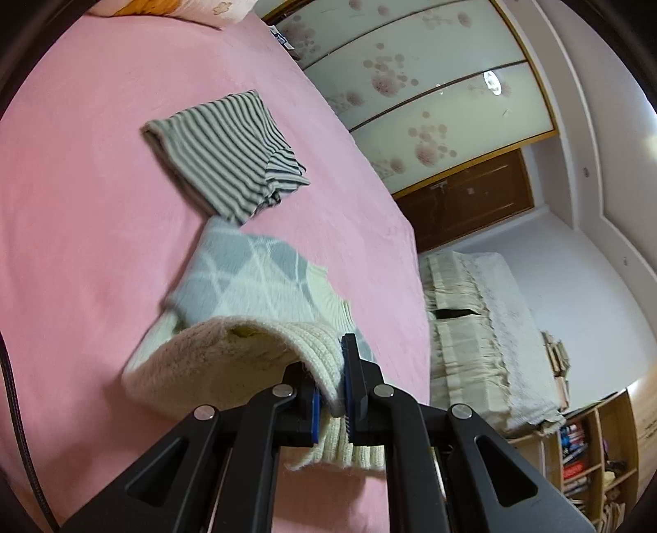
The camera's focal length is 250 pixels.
Q: Give the depth of the folded grey-striped garment relative to the camera.
A: It's 33.2 centimeters away.
